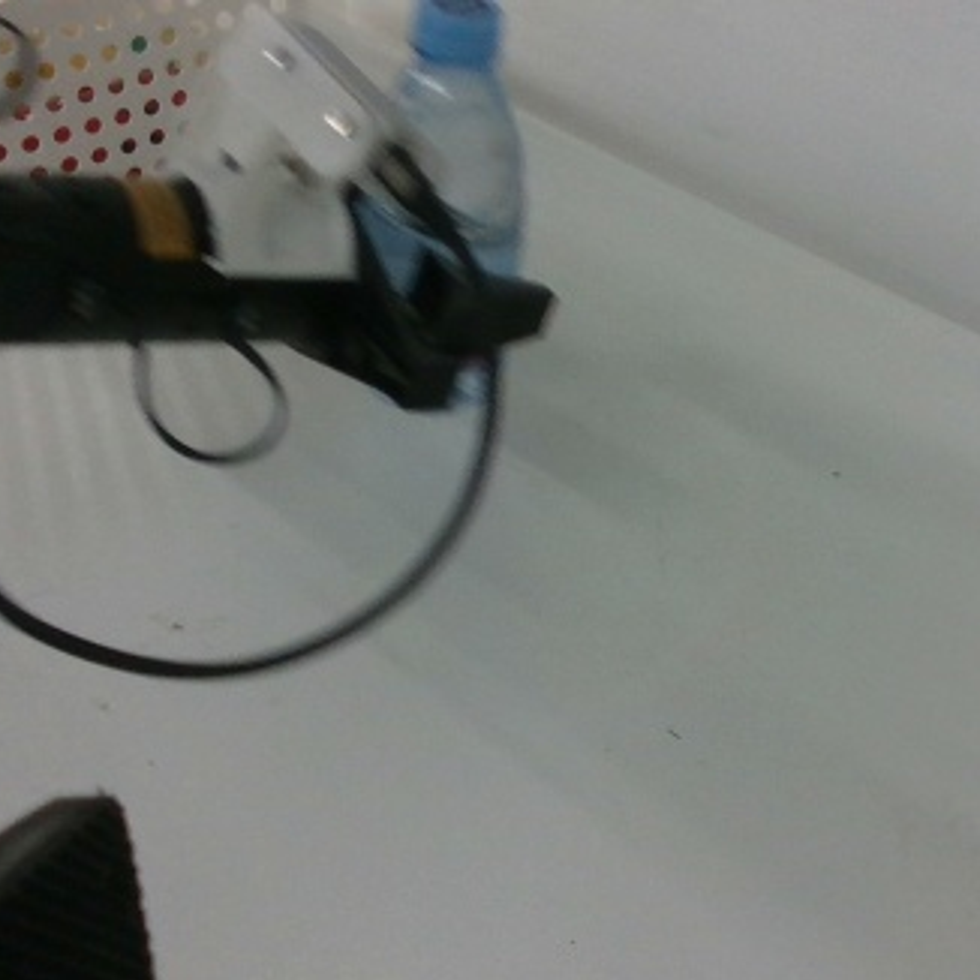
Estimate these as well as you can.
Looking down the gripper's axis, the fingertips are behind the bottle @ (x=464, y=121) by 0.383 metres.
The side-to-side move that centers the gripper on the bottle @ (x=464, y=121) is 0.062 metres to the left.
